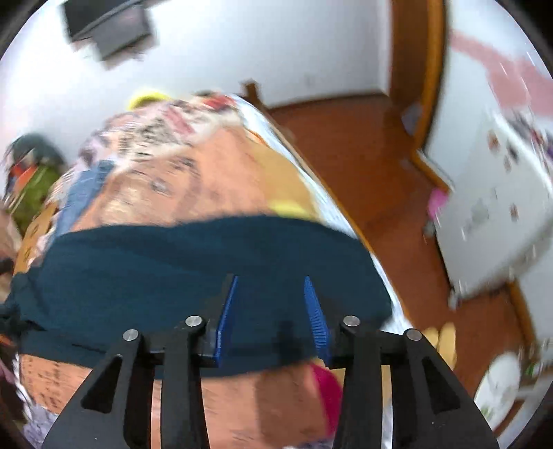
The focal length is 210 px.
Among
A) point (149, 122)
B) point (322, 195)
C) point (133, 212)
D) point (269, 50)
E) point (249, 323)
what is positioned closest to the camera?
point (249, 323)

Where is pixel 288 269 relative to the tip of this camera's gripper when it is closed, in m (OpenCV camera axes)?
(0.014, 0.007, 0.097)

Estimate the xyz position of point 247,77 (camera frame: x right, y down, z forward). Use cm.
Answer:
(-18.5, -109.3, 125.5)

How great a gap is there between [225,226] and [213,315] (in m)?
0.176

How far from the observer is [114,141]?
528mm

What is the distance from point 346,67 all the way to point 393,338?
202.6 centimetres

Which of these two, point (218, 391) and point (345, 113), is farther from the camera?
point (345, 113)

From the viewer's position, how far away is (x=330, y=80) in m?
1.460

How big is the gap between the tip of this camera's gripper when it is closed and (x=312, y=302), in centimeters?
3.5

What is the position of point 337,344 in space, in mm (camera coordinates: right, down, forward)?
(24, 43, 68)

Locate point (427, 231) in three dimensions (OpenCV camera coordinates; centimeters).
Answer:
(70.0, 1.2, 79.2)

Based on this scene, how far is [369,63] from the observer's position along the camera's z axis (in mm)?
1363

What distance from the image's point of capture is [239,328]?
187mm

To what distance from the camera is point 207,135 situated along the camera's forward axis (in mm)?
427

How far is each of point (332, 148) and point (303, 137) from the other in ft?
0.726

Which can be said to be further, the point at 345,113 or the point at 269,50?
the point at 345,113

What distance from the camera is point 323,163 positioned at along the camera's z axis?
1152mm

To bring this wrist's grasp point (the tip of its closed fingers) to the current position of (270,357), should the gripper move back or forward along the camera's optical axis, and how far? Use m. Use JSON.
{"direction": "forward", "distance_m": 0.043}

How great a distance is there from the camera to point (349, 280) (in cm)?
22.8

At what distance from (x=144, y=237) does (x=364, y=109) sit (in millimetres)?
1918

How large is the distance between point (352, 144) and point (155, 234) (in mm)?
1310

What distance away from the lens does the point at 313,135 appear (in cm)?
133.2

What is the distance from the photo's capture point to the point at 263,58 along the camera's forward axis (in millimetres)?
1157

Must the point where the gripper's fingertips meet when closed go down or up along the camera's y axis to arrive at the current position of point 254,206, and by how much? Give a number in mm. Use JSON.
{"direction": "up", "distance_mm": 68}

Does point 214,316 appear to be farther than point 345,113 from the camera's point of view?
No

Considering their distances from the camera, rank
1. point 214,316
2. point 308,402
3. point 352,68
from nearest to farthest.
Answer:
point 214,316, point 308,402, point 352,68

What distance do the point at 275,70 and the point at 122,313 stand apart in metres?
1.685
